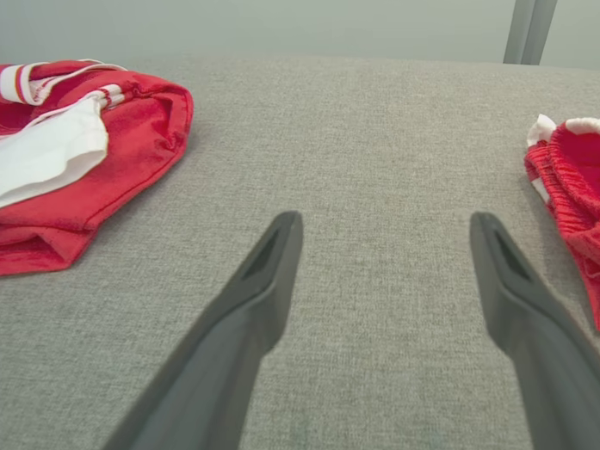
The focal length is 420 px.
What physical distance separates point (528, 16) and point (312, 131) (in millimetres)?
548

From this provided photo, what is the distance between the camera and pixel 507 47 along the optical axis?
644 mm

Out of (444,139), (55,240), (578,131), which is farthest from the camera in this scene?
(444,139)

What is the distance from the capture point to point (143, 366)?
0.605 ft

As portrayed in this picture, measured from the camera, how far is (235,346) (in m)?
0.074

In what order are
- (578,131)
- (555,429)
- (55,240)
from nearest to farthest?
1. (555,429)
2. (578,131)
3. (55,240)

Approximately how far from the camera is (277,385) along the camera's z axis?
0.171 metres

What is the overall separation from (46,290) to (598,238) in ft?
0.815

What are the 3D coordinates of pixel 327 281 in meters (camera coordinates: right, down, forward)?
(0.013, 0.027, 0.200)

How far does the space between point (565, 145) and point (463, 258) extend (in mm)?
80

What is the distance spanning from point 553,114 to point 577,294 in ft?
0.562

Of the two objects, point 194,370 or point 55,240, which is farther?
point 55,240

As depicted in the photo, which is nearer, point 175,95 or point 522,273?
point 522,273

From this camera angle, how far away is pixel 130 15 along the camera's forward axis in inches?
29.45

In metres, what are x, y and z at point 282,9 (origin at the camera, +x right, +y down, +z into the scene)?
(-0.029, -0.357, 0.683)

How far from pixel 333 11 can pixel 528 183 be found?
21.74 inches

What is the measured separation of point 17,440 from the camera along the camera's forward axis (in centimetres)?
17.1

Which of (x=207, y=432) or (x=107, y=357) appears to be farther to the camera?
(x=107, y=357)

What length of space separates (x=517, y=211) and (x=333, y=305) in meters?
0.116

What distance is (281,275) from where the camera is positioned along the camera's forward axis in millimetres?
87

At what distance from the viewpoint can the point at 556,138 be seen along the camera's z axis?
0.645 ft

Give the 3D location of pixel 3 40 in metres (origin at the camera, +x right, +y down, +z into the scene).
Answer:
(-0.546, -0.343, 0.833)

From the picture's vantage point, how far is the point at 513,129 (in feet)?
0.900
